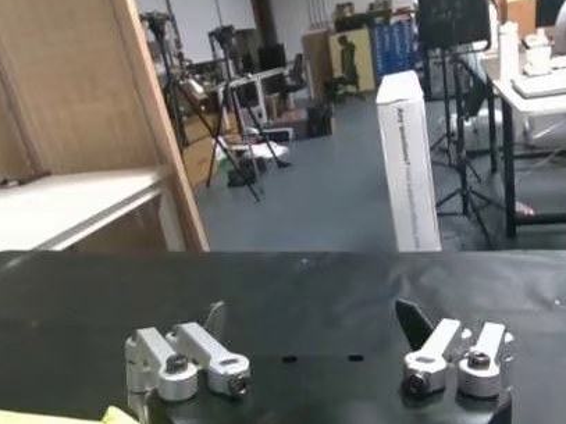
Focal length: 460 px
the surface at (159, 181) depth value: 134.6 cm
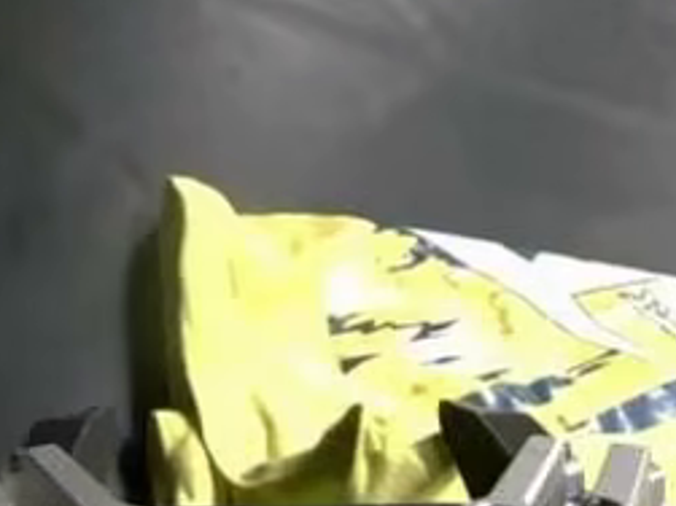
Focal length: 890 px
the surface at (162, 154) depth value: 32.8 cm
